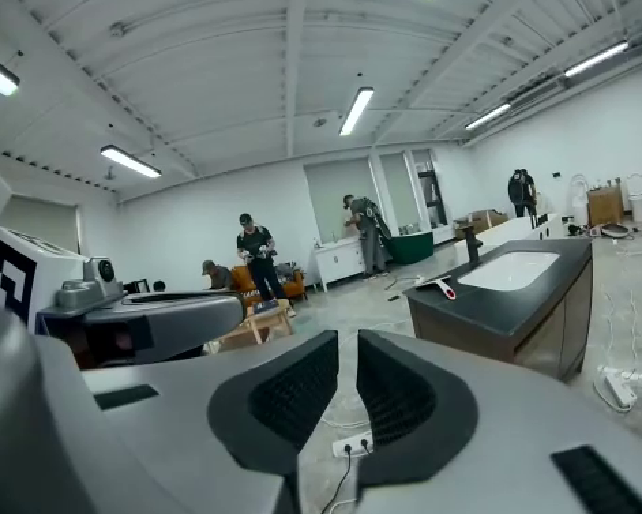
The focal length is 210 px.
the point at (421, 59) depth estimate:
1.71 metres
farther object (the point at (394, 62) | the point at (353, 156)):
the point at (353, 156)
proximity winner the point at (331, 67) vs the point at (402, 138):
the point at (331, 67)
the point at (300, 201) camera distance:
4.19 metres
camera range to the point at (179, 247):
3.98 metres
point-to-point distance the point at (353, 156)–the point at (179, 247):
4.27 metres
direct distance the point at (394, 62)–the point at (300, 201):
2.99 metres
